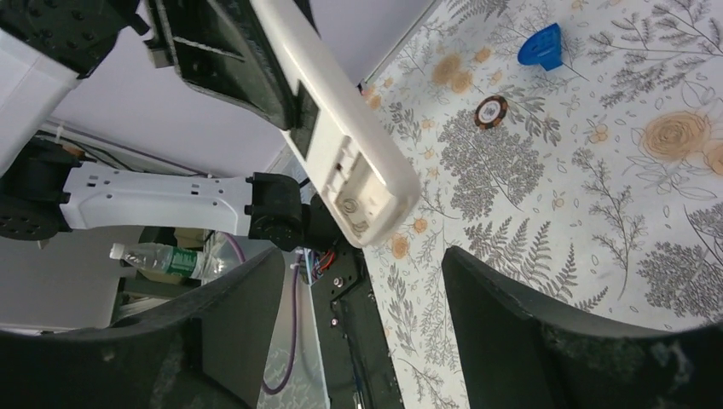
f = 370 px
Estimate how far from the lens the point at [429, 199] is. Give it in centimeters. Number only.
44.6
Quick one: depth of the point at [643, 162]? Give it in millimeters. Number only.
286
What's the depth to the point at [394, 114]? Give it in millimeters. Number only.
548
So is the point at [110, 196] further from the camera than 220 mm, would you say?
yes
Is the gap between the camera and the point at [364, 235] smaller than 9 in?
yes
